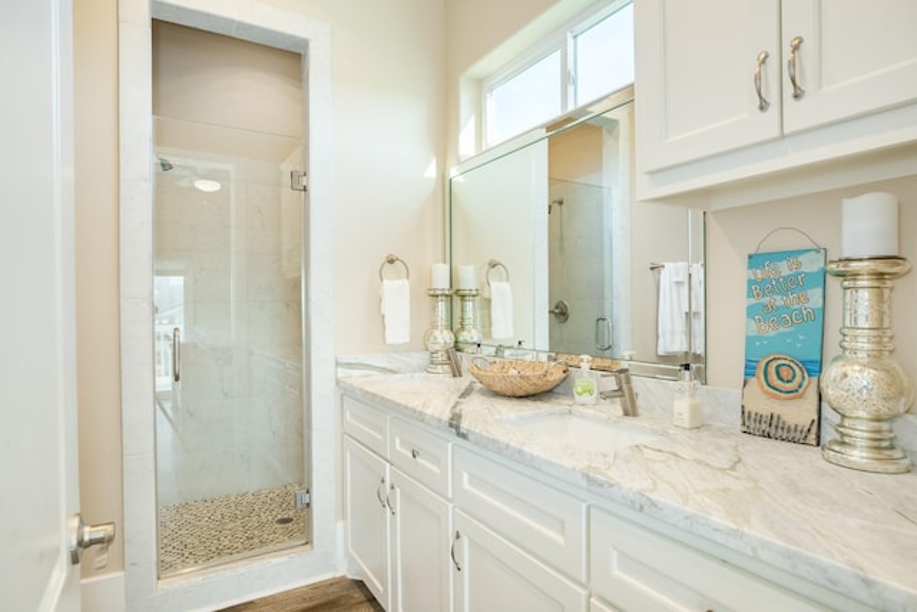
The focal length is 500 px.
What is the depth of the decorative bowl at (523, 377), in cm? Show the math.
Endpoints: (467, 371), (568, 375)
True size ≈ 36.2 cm
Size in pixels = √((568 − 467)² + (375 − 371)²) = 101 px
Distance = focal length × true size ÷ size in pixels = 500 × 36.2 ÷ 101 = 179.2 cm
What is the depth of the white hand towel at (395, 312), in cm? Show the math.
Endpoints: (395, 279), (396, 345)
True size ≈ 32.3 cm
Size in pixels = √((396 − 395)² + (345 − 279)²) = 66 px
Distance = focal length × true size ÷ size in pixels = 500 × 32.3 ÷ 66 = 244.7 cm
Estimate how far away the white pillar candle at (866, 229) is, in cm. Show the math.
Endpoints: (870, 192), (870, 258)
True size ≈ 13.3 cm
Size in pixels = 258 − 192 = 66 px
Distance = focal length × true size ÷ size in pixels = 500 × 13.3 ÷ 66 = 100.8 cm
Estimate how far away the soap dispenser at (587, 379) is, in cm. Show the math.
Endpoints: (585, 355), (585, 404)
True size ≈ 16.8 cm
Size in pixels = 404 − 355 = 49 px
Distance = focal length × true size ÷ size in pixels = 500 × 16.8 ÷ 49 = 171.4 cm
